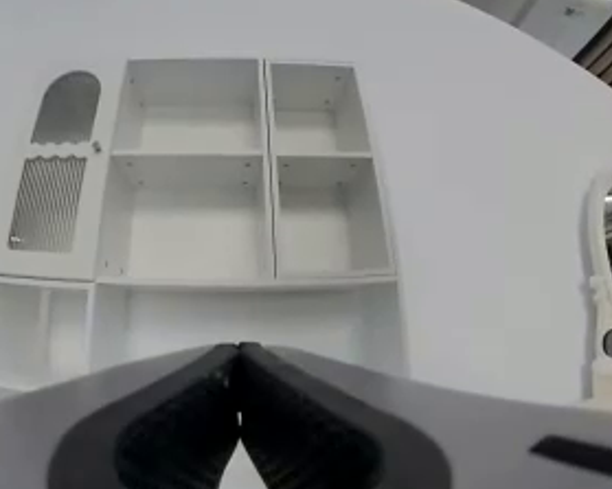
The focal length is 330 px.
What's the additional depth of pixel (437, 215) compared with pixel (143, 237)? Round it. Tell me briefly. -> 0.23 meters, approximately.
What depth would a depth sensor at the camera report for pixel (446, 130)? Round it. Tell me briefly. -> Close to 1.23 meters.
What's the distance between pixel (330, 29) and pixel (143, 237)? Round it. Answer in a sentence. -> It's about 1.15 meters.
